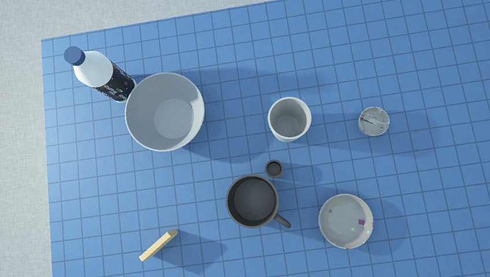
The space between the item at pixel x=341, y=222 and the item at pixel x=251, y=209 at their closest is 5.5 centimetres.
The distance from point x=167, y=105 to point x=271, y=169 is 26.3 centimetres.
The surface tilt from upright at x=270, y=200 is 90°.
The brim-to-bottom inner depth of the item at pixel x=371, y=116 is 2.1 centimetres.
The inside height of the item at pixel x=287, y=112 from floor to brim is 10.4 centimetres.
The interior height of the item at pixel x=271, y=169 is 3.5 centimetres.
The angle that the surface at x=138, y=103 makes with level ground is 66°.
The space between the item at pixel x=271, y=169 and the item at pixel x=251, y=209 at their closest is 0.8 centimetres.
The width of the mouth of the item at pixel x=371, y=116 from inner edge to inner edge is 5.6 centimetres.
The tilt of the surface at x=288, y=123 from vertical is 90°.
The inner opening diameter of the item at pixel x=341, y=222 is 9.9 centimetres.
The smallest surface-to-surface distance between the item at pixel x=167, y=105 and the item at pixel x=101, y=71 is 2.4 centimetres.
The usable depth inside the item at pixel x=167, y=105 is 6.9 centimetres.
